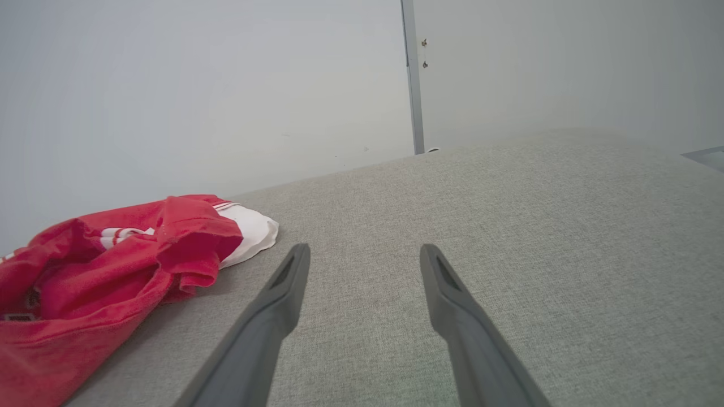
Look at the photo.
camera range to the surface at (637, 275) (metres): 0.166
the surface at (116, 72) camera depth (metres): 0.447
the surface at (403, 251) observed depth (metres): 0.213
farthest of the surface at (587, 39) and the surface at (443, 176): surface at (587, 39)
